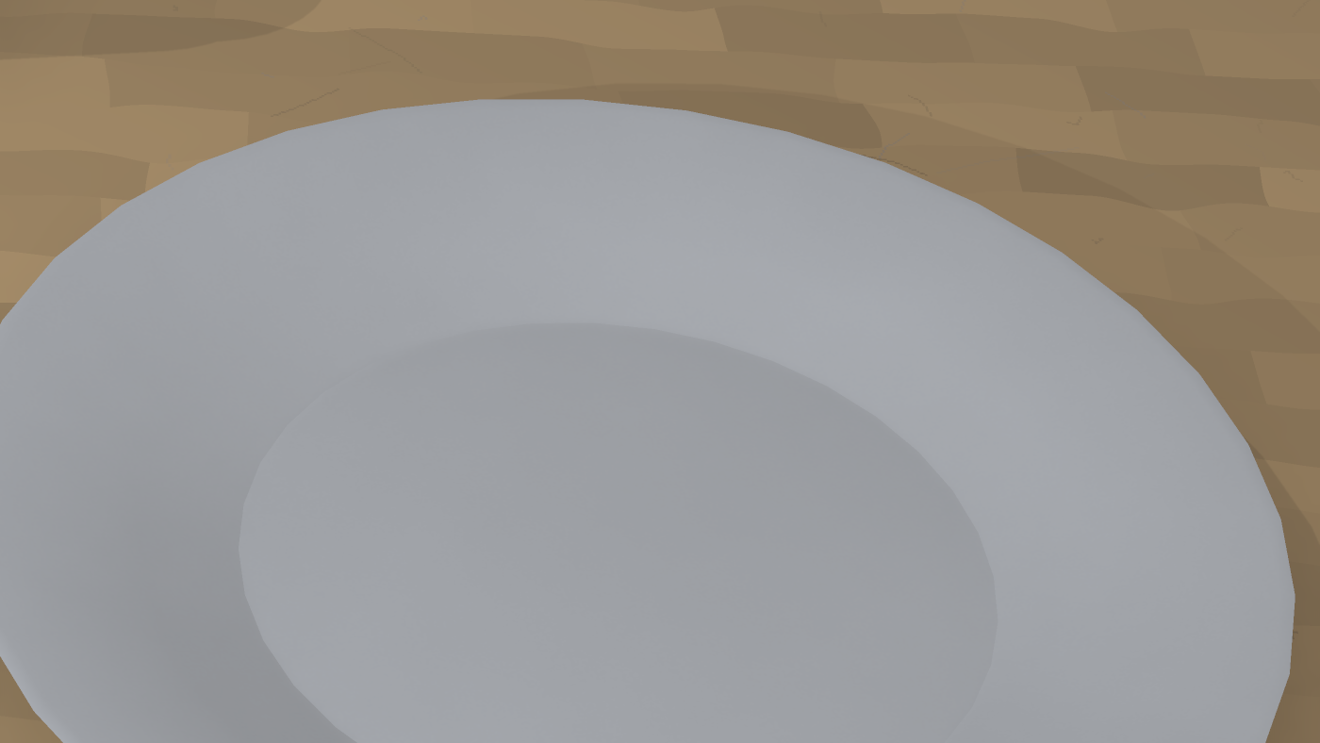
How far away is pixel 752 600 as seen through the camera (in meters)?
0.764

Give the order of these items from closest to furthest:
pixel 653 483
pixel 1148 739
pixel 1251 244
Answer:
1. pixel 1148 739
2. pixel 653 483
3. pixel 1251 244

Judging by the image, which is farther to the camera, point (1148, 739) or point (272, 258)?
point (272, 258)

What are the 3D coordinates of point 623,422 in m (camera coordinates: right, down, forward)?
(-0.007, 0.010, 0.800)

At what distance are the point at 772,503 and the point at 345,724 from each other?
4.27 inches

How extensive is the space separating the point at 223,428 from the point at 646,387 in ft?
0.291

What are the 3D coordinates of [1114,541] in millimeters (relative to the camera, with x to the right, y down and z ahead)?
(89, 33, 780)

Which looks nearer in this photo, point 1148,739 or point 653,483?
point 1148,739

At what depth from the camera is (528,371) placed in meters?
0.809

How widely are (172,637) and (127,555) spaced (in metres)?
0.022

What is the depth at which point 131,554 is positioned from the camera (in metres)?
0.741

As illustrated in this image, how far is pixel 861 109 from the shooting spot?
0.903 metres

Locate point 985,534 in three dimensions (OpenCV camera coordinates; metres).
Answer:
(0.064, 0.032, 0.788)

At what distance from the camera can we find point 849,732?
740mm

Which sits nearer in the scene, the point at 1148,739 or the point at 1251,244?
the point at 1148,739

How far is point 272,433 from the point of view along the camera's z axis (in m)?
0.783

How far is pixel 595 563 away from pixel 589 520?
1.3 centimetres

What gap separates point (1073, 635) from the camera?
2.499 ft

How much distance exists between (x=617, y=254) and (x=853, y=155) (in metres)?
0.057

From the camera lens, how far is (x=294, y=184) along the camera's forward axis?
0.823 m

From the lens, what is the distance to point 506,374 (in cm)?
80.7

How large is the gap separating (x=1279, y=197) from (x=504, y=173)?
0.598 feet

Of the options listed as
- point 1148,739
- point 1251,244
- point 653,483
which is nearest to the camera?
point 1148,739
